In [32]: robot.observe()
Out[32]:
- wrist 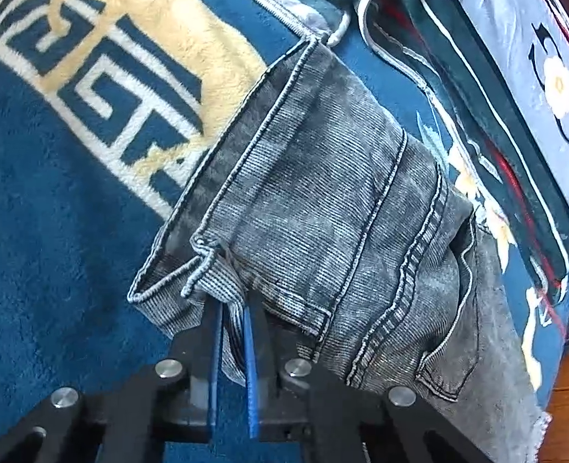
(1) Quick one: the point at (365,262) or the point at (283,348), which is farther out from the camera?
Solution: the point at (365,262)
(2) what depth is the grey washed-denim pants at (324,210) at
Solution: 13.4 cm
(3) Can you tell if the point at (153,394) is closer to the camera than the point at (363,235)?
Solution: yes
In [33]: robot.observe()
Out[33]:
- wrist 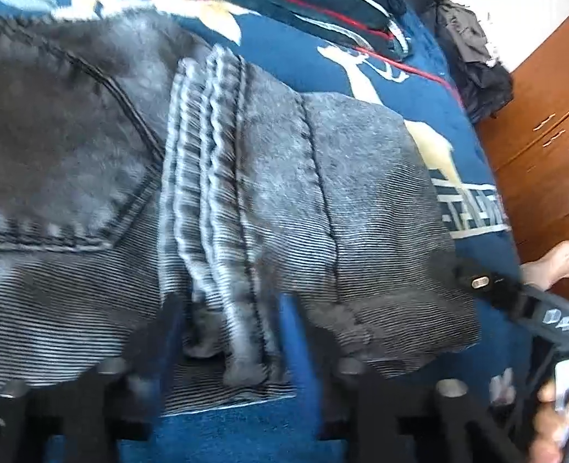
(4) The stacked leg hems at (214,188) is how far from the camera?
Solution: 14.0 cm
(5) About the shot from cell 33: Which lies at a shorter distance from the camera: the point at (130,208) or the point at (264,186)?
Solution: the point at (130,208)
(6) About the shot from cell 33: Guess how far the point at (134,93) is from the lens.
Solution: 15.2 cm
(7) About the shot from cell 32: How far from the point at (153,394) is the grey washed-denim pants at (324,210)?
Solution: 9.3 cm
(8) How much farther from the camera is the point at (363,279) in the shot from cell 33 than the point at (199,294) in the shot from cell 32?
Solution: 5.6 cm
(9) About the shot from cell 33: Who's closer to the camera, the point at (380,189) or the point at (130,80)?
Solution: the point at (130,80)
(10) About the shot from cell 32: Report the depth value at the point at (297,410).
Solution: 7.4 cm
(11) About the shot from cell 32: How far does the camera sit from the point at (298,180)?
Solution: 13.0 cm
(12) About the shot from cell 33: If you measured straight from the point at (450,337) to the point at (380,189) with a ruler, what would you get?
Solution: 9.6 cm
